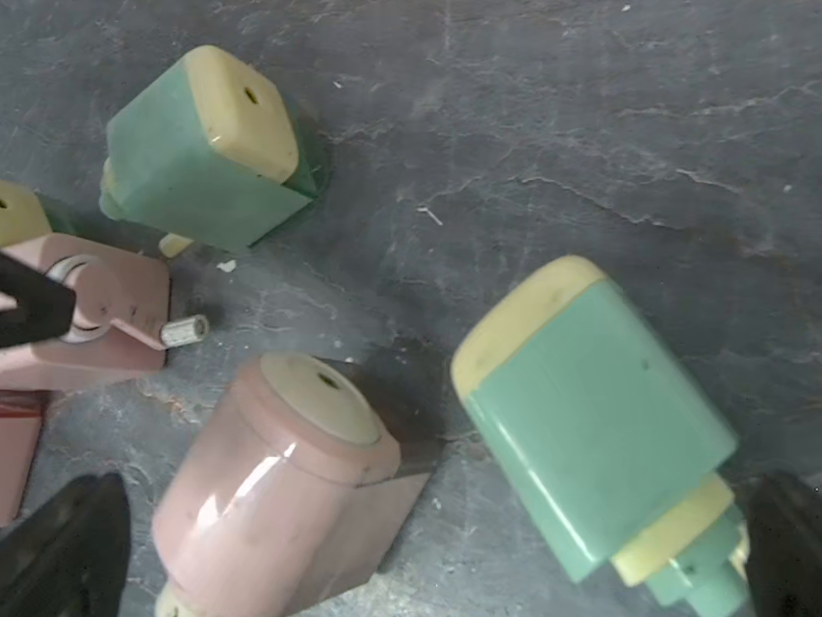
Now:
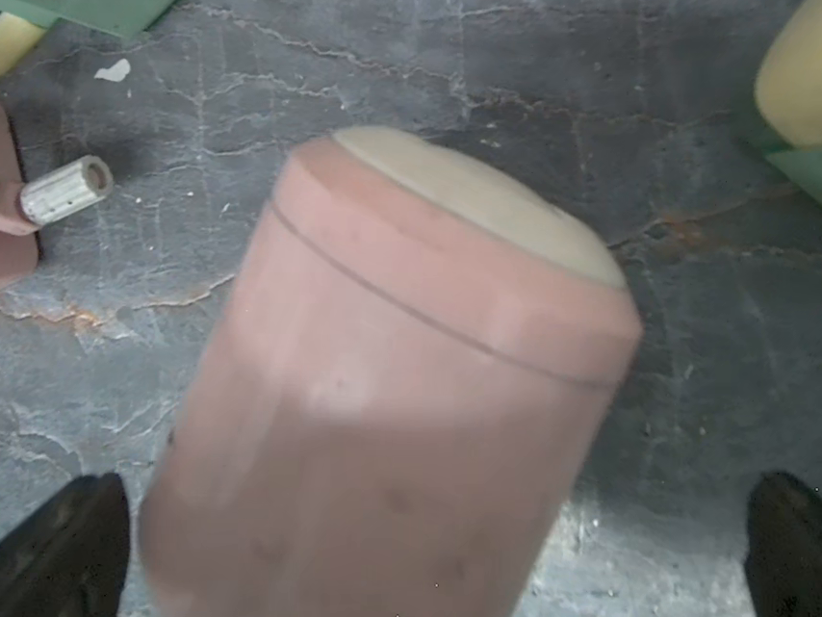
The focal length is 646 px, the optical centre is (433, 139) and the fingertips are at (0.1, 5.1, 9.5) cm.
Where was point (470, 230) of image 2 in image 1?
[304, 422]
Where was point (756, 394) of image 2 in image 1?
[505, 555]
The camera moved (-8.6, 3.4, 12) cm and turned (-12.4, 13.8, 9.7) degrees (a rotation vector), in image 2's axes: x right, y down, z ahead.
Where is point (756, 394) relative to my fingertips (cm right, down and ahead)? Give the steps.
Same point in image 1: (505, 555)
Lens distortion: small
Corrected for the turn = (505, 555) rotated by (12.4, -13.8, -9.7) degrees = (400, 373)
Disparity in x = 400 - 756 = -356 px
Pixels from centre = 400 - 433 = -33 px
Depth = (focal length · move right - pixels from centre · move ahead) / disparity = (646 · (-8.6) - (-33) · 12) / (-356) = (-5555.6 - (-396)) / (-356) = -5159.6 / (-356) = 14.5 cm
Right of the camera ≈ 7.3 cm
Down from the camera ≈ 5.3 cm
From the fingertips = (right, down, depth) - fingertips = (7.3, 5.3, 14.5) - (0.1, 5.1, 9.5) = (7.2, 0.2, 5.0) cm
If I closed now, would that point be between the fingertips? no
